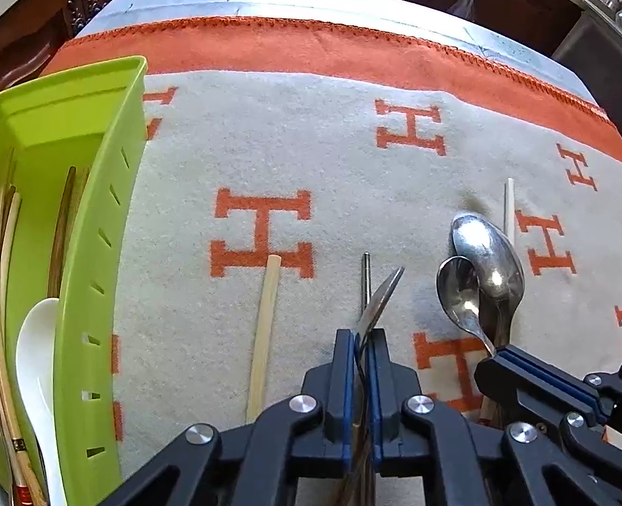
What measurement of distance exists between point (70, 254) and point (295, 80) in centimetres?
16.8

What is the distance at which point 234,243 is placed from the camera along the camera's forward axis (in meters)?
0.145

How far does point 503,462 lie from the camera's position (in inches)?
2.21

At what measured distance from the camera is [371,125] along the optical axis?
187 millimetres

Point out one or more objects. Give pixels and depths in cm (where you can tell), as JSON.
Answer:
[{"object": "thin metal chopstick", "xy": [366, 277], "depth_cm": 14.4}, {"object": "wooden chopstick", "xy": [264, 328], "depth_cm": 13.1}, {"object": "green slotted tray", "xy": [102, 237], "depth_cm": 11.5}, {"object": "white spoon", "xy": [35, 366]}]

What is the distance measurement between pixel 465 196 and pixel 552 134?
0.513 feet

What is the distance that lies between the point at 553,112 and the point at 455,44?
12.5 cm

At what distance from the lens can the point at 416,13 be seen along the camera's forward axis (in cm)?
28.9

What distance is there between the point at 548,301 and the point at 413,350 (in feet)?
0.315

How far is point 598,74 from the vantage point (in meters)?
0.513

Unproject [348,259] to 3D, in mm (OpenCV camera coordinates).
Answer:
(17, 3, 149)

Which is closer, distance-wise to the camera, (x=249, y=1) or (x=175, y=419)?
(x=175, y=419)

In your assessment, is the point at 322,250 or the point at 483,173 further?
the point at 483,173

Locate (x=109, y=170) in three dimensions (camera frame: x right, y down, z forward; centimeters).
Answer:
(-8.4, -3.3, 11.6)

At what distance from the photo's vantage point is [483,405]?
12.5 centimetres

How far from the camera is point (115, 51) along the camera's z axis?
0.636ft

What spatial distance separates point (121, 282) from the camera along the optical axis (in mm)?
130

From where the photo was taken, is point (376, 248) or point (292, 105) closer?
point (376, 248)
